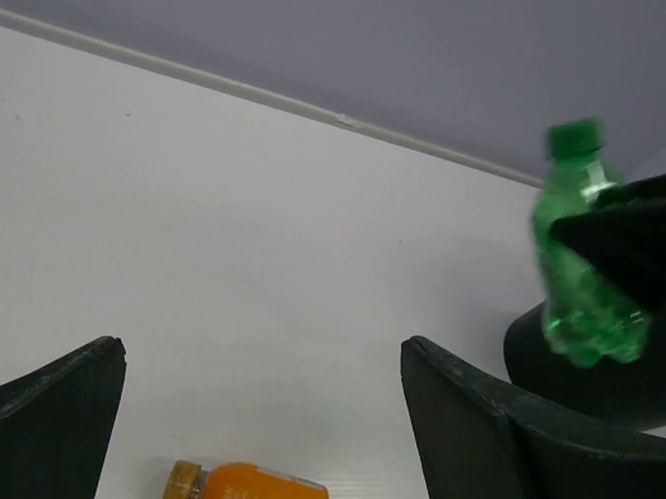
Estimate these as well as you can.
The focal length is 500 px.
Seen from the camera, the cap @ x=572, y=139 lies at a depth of 29.0 centimetres.
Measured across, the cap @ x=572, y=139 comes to 1.9 centimetres.
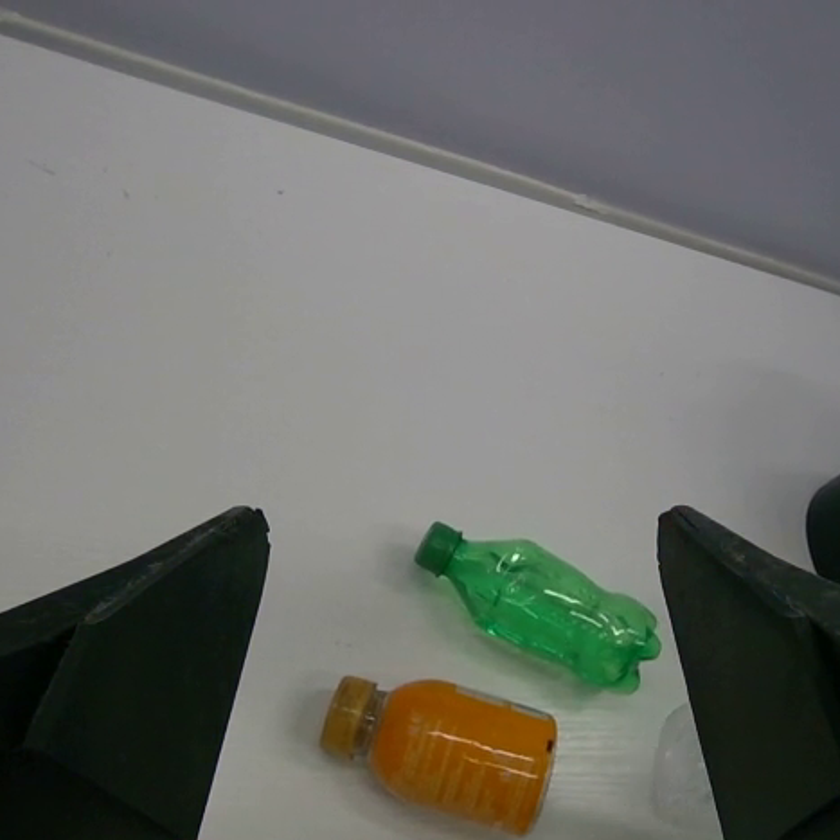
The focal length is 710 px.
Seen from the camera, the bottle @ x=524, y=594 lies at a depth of 42.6 centimetres.
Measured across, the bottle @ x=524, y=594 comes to 5.8 centimetres.
